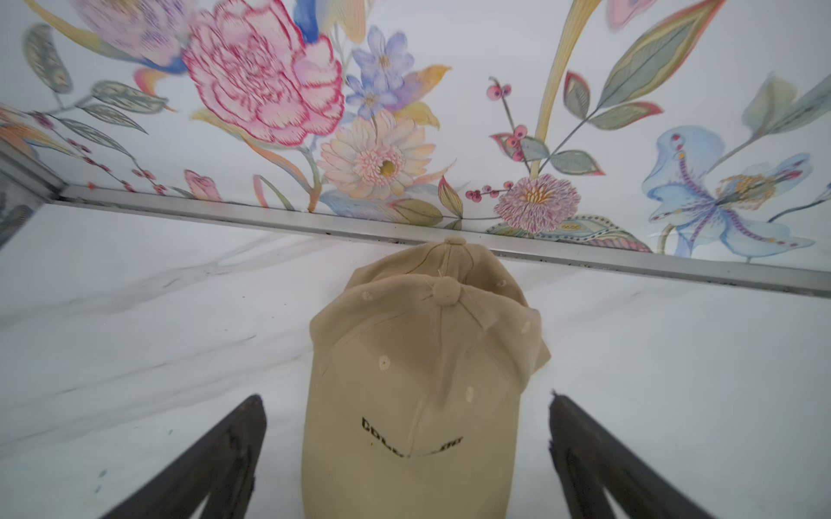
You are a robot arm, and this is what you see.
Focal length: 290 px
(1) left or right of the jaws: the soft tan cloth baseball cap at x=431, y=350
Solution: With the gripper as reference, the soft tan cloth baseball cap at x=431, y=350 sits to the right.
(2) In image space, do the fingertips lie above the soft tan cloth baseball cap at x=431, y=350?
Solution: No.
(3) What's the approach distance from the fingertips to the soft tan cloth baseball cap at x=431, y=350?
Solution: In the gripper's forward direction, the gap from the tips to the soft tan cloth baseball cap at x=431, y=350 measures 3.2 inches.
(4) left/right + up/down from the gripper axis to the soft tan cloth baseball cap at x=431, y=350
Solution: To center the soft tan cloth baseball cap at x=431, y=350 on the tool axis, the gripper moves 0.6 inches to the right and 2.1 inches down.
